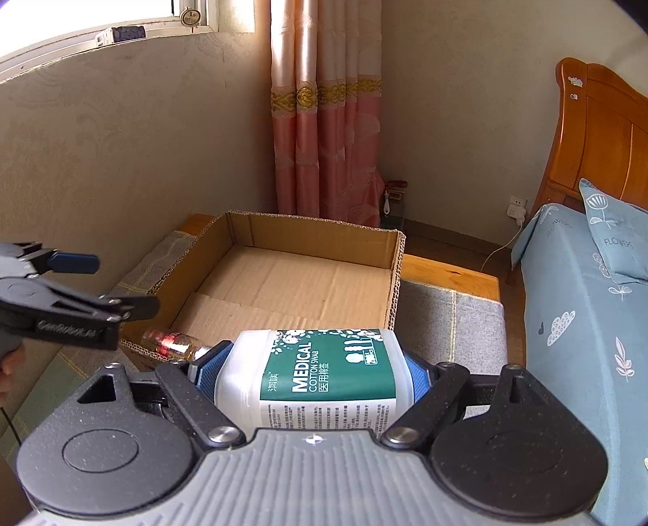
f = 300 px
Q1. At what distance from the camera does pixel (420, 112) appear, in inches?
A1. 42.3 inches.

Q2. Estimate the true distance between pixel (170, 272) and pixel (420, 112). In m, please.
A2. 1.187 meters.

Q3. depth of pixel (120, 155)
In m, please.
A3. 0.366 meters.

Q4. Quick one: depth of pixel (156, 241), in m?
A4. 0.495 meters.

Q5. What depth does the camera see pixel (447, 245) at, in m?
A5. 1.360 meters.

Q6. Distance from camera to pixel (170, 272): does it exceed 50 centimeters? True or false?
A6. False.

